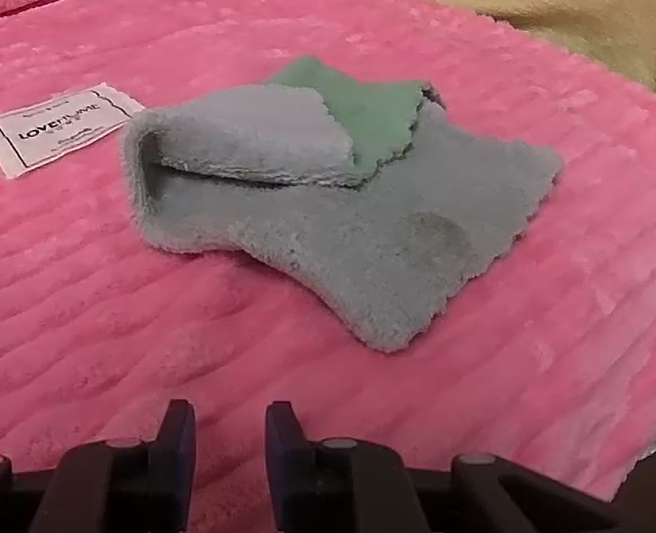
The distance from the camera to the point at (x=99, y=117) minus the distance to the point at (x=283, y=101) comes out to 0.06 meters.
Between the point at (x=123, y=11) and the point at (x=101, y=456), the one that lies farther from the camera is the point at (x=123, y=11).
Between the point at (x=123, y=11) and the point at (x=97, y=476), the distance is 0.50 meters.
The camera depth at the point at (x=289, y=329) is 0.22 meters.
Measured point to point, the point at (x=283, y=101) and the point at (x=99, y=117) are 0.12 meters apart.
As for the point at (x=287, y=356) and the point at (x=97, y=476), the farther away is the point at (x=287, y=356).
